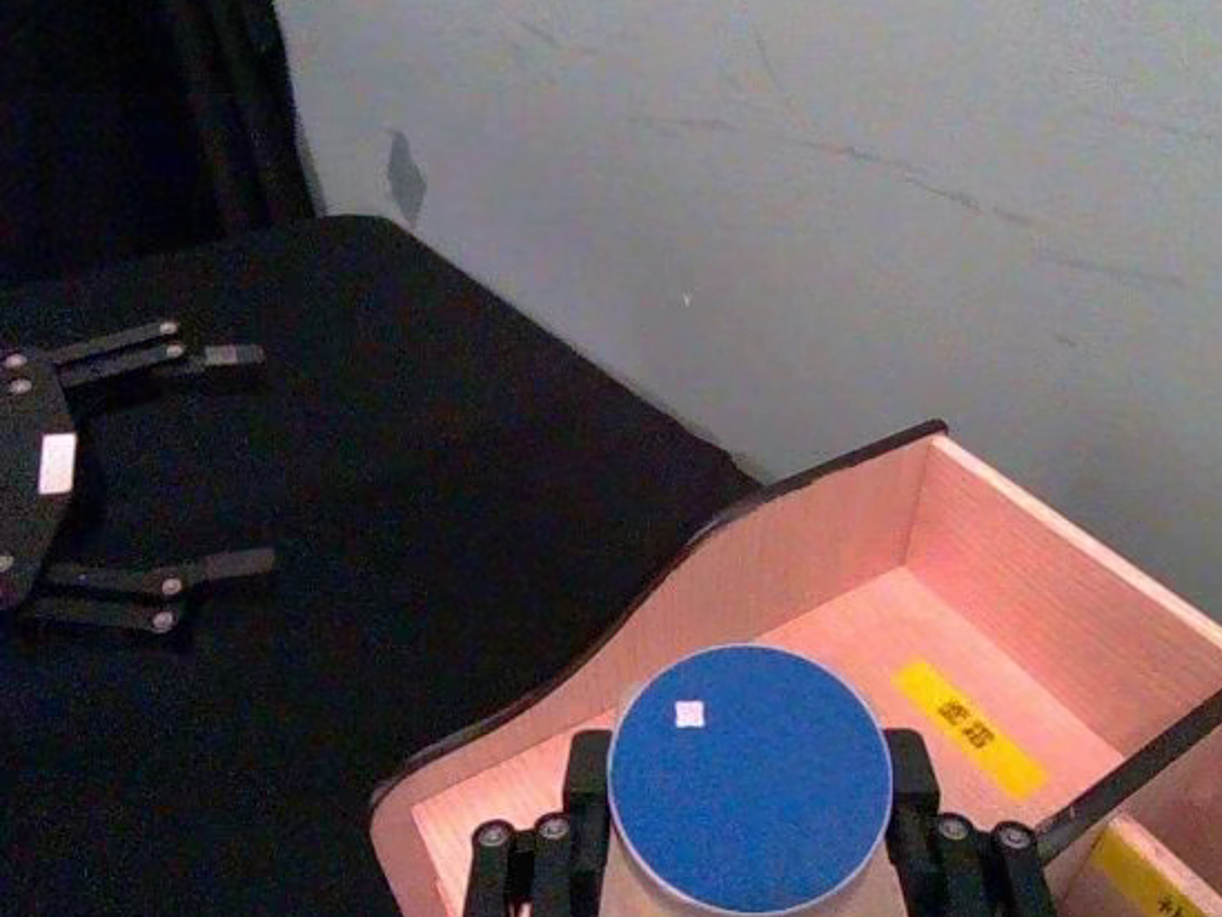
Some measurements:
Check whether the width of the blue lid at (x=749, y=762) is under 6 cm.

yes

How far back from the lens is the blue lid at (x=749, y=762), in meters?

It's about 0.144 m away.

